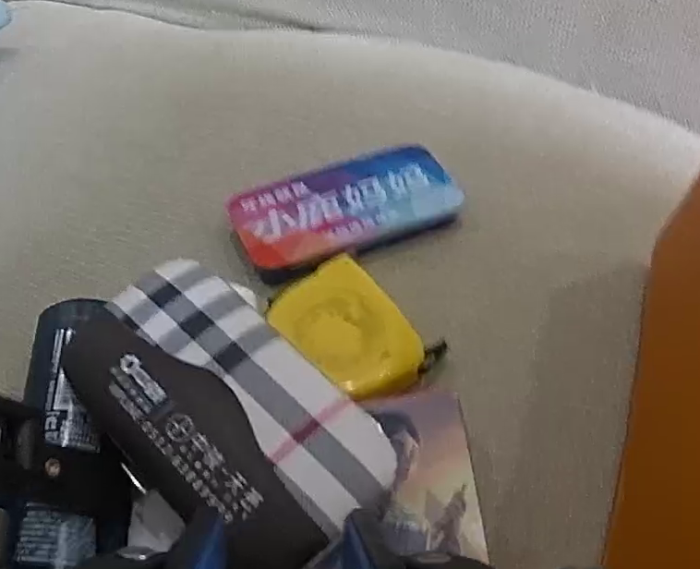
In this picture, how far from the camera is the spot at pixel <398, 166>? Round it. approx. 11 inches
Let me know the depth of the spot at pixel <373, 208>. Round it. approx. 11 inches
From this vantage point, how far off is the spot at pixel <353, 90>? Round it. approx. 14 inches
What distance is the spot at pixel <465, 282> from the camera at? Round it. approx. 11 inches
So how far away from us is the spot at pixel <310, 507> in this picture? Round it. approx. 6 inches
